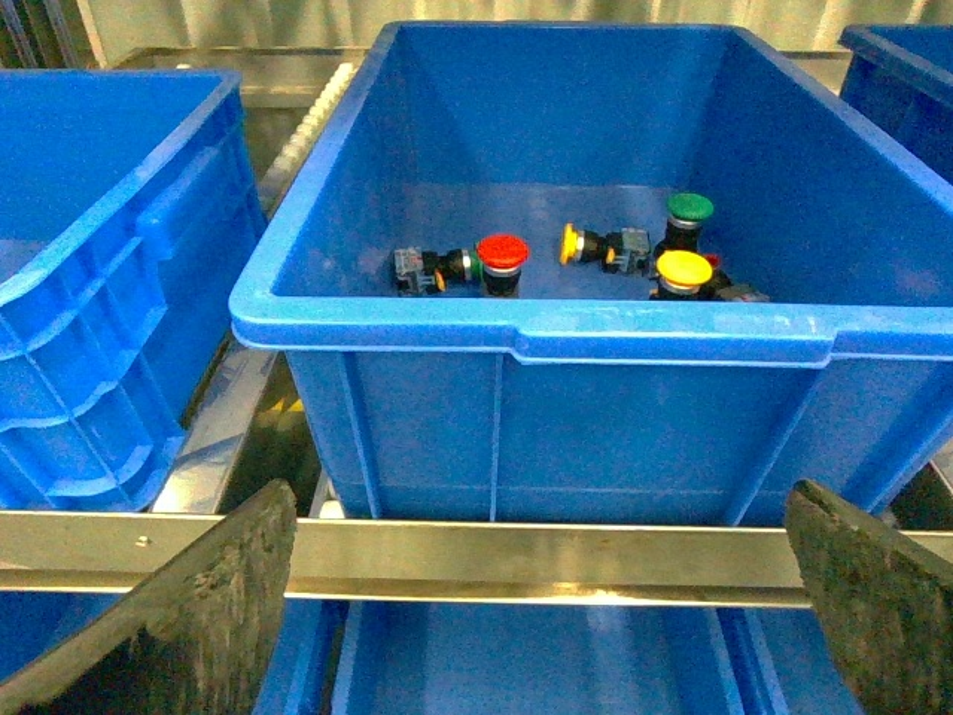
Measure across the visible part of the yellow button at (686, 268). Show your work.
Real size ~ 4.2 cm
Endpoints: (658, 268), (711, 268)
Size in the image = 711 - 658 = 53 px
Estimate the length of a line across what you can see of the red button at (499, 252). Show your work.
Real size ~ 4.2 cm
Endpoints: (477, 252), (529, 252)
Size in the image = 529 - 477 = 52 px
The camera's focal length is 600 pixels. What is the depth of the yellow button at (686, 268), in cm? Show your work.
Distance from the camera = focal length * real size / size in the image = 600 * 4.2 / 53 = 47.5 cm
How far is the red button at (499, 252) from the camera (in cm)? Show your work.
Distance from the camera = focal length * real size / size in the image = 600 * 4.2 / 52 = 48.5 cm
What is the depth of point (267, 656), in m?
0.091
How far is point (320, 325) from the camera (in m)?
0.226
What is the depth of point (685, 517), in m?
0.334
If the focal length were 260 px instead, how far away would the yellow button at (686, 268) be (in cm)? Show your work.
Distance from the camera = focal length * real size / size in the image = 260 * 4.2 / 53 = 20.6 cm
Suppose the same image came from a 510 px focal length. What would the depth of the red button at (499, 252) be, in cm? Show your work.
Distance from the camera = focal length * real size / size in the image = 510 * 4.2 / 52 = 41.2 cm
